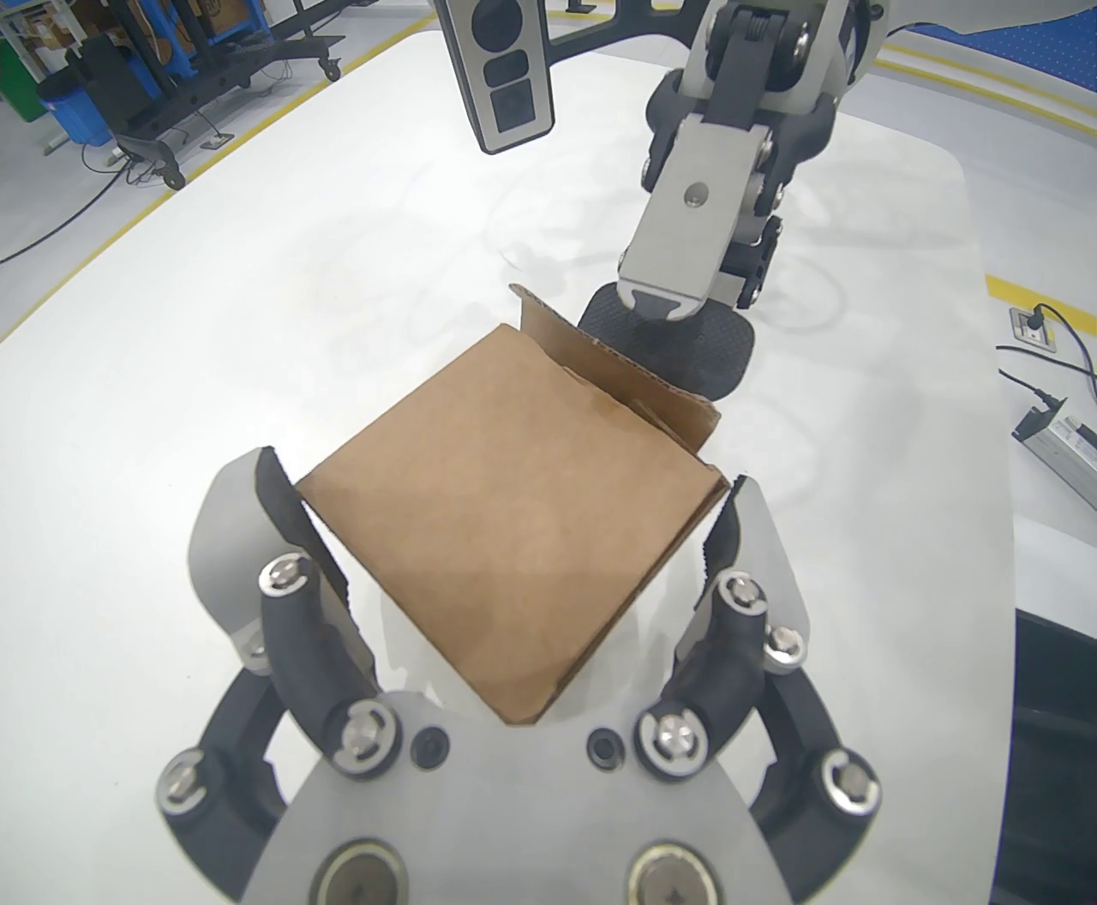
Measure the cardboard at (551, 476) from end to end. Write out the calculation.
Actual span ≈ 9.2 cm
Edge pixels: (405, 611), (657, 379)
Apparent span = √((657 − 405)² + (611 − 379)²) = 343 px
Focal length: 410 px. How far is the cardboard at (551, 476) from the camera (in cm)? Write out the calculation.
Depth = focal length × actual span ÷ apparent span = 410 × 9.2 ÷ 343 = 11.0 cm
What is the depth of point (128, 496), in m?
0.195
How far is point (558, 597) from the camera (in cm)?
9.6
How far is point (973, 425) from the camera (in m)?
0.209
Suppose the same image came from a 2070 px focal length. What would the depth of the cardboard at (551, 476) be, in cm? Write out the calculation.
Depth = focal length × actual span ÷ apparent span = 2070 × 9.2 ÷ 343 = 55.5 cm
